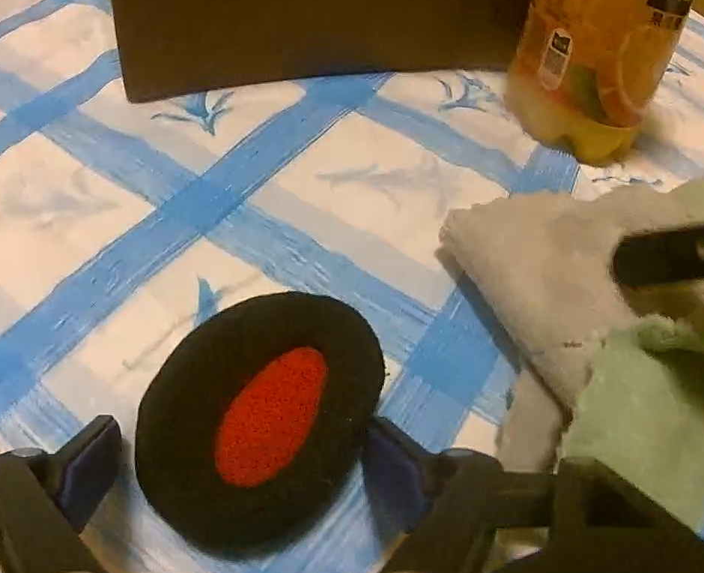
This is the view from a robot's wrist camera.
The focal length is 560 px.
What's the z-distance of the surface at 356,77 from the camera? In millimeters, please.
about 300 mm
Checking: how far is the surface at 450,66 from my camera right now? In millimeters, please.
about 319 mm
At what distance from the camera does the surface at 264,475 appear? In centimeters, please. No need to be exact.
about 13 cm
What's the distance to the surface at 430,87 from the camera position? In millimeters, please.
about 307 mm
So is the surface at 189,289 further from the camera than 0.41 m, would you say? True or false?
false
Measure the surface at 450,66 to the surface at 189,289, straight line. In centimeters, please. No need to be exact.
about 22 cm
